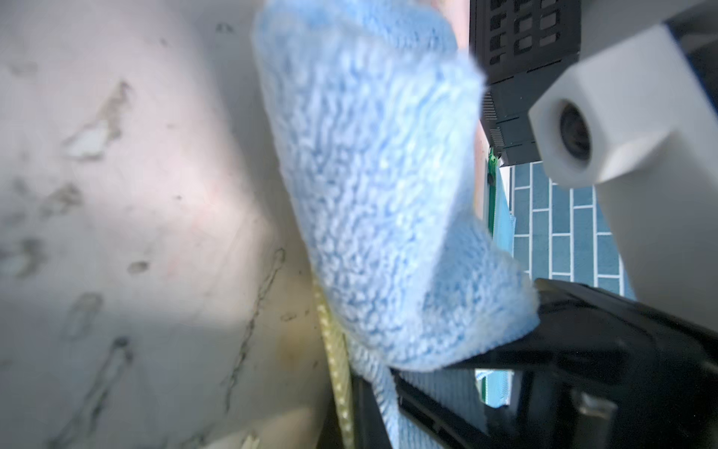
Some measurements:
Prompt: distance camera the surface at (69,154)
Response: 4.3 cm

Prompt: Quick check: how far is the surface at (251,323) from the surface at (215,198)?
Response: 3.2 cm

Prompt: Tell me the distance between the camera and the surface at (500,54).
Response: 25.4 cm

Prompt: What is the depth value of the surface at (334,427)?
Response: 6.9 cm

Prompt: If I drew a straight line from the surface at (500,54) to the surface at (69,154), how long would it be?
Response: 33.2 cm

